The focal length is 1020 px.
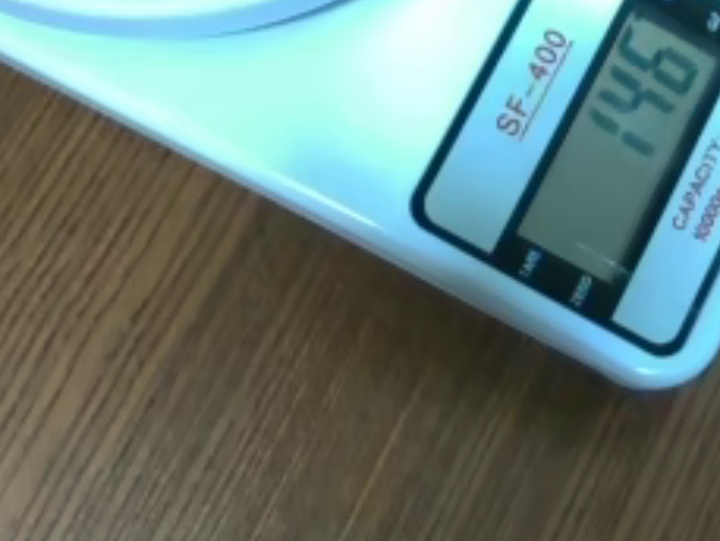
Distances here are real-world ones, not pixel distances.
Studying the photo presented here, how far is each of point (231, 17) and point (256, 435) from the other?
77mm

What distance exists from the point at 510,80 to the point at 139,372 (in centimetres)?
9.0

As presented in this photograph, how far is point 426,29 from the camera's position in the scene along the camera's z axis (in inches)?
7.32

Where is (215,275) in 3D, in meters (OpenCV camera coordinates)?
(-0.028, 0.001, 0.204)

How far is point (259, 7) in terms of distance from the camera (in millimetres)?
180

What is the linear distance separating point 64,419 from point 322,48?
0.086m

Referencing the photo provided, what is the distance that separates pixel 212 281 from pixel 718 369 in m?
0.101

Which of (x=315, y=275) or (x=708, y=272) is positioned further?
(x=315, y=275)

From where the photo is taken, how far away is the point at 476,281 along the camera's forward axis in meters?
0.179

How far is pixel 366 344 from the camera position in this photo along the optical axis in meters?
0.200

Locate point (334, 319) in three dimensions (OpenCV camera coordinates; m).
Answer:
(-0.004, 0.010, 0.201)

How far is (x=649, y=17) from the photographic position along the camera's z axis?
18.9 cm

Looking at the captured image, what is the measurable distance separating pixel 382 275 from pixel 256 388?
33 millimetres

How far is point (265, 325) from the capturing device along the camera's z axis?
20.2 cm

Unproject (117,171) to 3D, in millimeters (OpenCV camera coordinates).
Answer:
(-48, -20, 209)

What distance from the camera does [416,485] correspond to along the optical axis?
194 millimetres

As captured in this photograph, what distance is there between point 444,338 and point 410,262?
24mm

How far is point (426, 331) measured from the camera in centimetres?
20.0

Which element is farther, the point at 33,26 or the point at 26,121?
the point at 26,121

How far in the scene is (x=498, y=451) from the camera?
0.194m
